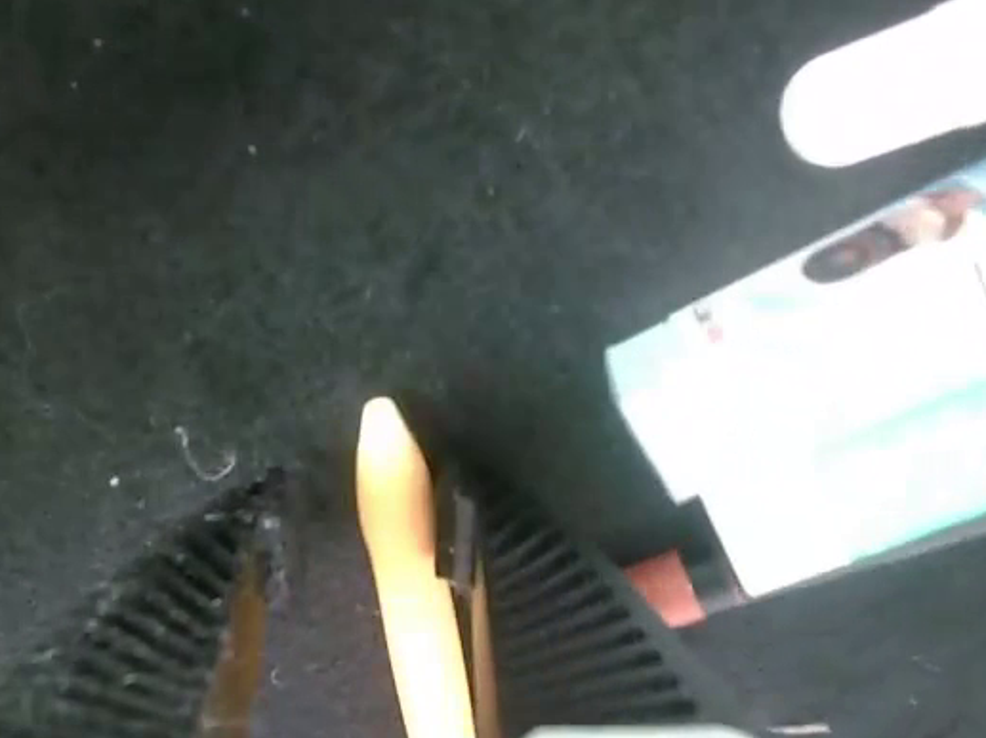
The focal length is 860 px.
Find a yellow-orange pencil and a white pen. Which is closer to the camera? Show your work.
Yellow-orange pencil: pixel (407, 599), depth: about 12.8 cm
White pen: pixel (903, 86), depth: about 9.5 cm
Depths: 9.5 < 12.8
Closer: white pen
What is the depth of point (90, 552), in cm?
13.8
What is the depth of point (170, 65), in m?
0.099
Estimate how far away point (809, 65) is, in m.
0.094
